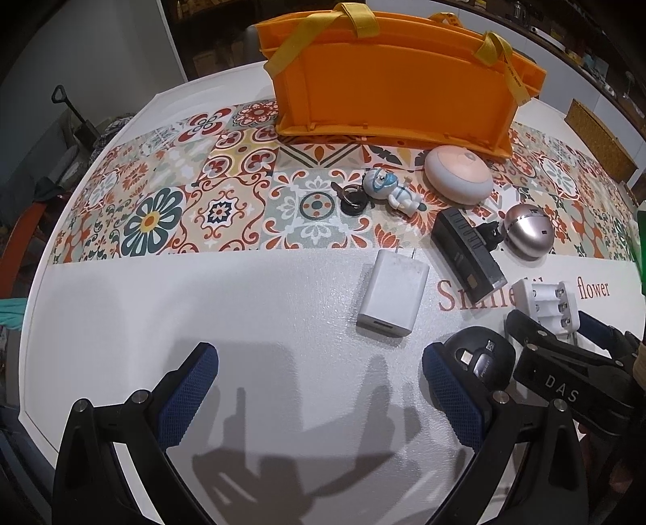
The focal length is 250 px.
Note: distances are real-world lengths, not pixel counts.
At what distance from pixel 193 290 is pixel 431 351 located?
0.574 ft

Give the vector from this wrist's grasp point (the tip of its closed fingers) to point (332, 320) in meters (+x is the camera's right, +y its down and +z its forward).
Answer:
(0.009, -0.004, 0.035)

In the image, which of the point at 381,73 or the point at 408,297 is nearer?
the point at 408,297

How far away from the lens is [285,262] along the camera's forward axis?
0.615 ft

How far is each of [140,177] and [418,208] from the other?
360mm

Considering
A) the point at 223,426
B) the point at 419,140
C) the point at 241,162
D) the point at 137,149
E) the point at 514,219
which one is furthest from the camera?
the point at 137,149

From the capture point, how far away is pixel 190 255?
0.198 m

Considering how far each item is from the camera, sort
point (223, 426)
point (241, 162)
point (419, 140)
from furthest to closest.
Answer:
point (241, 162)
point (419, 140)
point (223, 426)

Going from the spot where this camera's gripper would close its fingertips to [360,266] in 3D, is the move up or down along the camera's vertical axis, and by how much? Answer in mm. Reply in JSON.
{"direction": "up", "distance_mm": 41}

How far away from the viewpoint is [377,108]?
211 millimetres

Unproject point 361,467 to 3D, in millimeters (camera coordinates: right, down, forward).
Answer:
(27, 123, 121)

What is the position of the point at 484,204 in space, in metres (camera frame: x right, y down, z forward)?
(0.163, -0.069, 0.200)

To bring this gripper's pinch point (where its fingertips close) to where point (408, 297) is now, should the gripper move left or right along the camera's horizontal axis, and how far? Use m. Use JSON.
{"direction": "right", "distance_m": 0.055}

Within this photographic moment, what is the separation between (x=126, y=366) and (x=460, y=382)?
0.785ft

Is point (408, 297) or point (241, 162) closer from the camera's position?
point (408, 297)

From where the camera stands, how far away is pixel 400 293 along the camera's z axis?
0.147m

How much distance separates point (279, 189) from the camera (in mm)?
222

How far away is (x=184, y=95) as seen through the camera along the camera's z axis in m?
0.413

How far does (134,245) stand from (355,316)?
23.7cm

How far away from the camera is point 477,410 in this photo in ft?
0.197

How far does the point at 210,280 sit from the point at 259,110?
0.915 ft

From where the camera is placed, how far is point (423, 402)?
0.447 ft

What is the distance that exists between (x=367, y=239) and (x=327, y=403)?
12.3cm

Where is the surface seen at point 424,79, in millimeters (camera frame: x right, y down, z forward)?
(99, -185, 165)

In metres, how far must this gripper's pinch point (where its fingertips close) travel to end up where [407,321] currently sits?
0.054

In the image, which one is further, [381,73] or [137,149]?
[137,149]

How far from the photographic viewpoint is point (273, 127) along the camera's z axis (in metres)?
0.273
